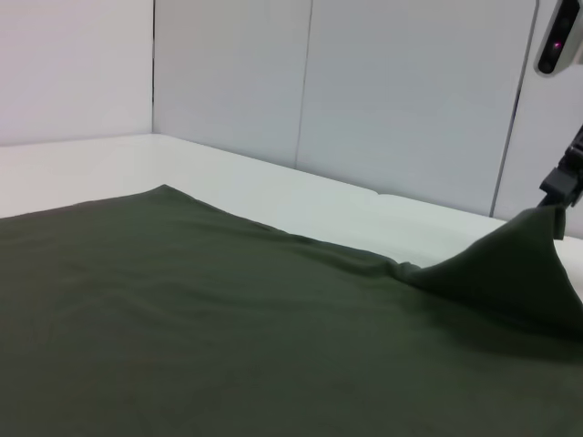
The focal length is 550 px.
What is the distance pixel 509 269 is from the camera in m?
0.520

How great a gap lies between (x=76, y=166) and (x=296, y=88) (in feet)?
1.345

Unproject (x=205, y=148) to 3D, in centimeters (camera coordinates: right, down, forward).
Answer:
(-16.4, -15.1, 114.0)

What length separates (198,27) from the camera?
43.83 inches

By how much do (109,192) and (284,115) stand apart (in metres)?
0.392

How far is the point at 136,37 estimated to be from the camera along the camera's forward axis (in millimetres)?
1141

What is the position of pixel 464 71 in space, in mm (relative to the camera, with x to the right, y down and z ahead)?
(273, -231, 856)

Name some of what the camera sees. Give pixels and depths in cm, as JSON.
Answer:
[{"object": "cloth", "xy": [228, 309], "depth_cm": 49.9}, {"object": "peak", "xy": [510, 264], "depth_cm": 51.8}]

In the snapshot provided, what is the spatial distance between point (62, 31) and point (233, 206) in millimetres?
502

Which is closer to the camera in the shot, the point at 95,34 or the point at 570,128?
the point at 570,128

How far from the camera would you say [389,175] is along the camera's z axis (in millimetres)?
965

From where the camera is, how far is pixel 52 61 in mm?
1008

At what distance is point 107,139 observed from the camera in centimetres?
112.4

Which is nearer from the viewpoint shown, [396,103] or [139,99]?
[396,103]

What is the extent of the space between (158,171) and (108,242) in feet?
1.106

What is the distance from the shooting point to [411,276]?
592mm

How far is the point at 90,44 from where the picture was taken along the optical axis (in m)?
1.062

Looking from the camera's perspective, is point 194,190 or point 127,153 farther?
point 127,153
